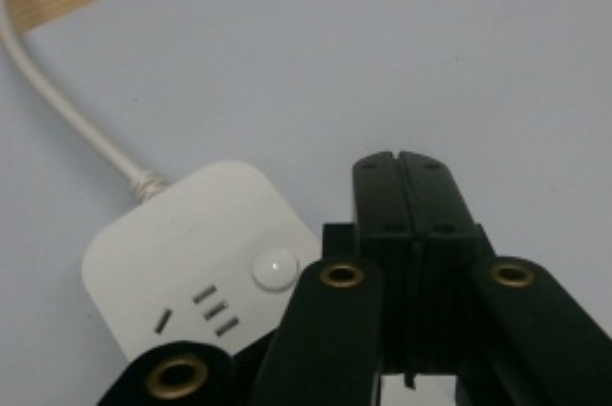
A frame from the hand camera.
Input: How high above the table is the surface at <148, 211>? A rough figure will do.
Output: About 3 cm.
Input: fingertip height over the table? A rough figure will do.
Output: About 8 cm.
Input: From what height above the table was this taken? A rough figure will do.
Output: About 18 cm.
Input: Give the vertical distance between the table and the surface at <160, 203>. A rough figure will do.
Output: About 3 cm.
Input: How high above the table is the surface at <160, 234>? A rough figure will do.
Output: About 3 cm.
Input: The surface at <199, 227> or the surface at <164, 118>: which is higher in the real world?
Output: The surface at <199, 227>.
